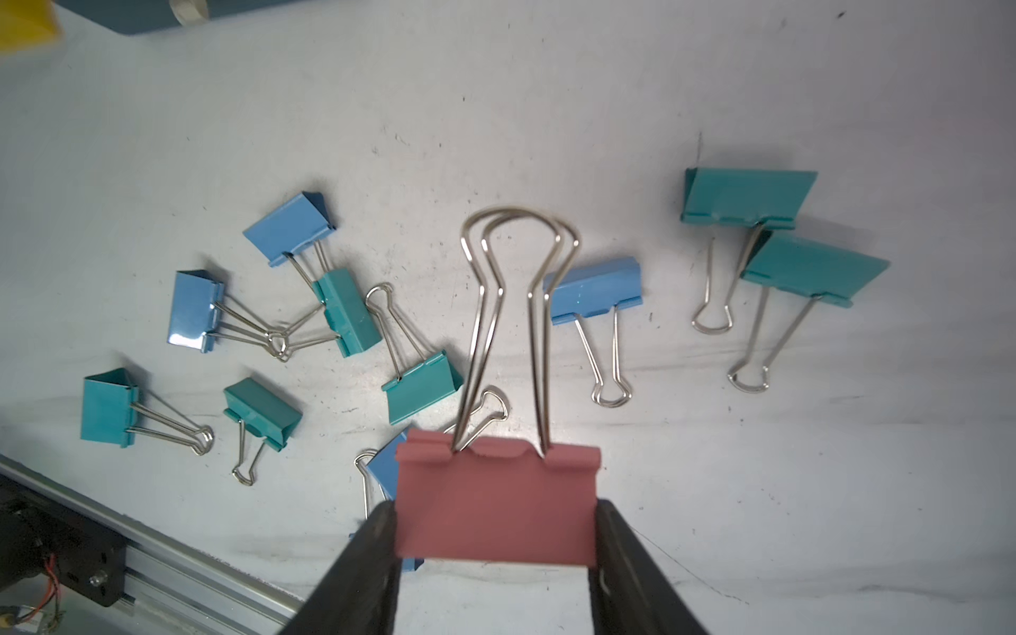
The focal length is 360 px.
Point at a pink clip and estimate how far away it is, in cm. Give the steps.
Location: (492, 504)
Endpoints: (398, 492), (596, 503)
Span in pixels = √((596 − 398)² + (503 − 492)²) = 198 px
Physical span ≈ 4.6 cm
Distance from the camera = focal length × physical span ÷ span in pixels = 360 × 4.6 ÷ 198 = 8.4 cm
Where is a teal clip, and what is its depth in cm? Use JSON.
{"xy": [266, 417], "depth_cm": 24.3}
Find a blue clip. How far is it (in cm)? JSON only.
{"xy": [294, 226], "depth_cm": 22.1}
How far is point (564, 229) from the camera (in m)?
0.201
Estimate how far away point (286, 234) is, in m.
0.223
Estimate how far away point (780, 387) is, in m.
0.192
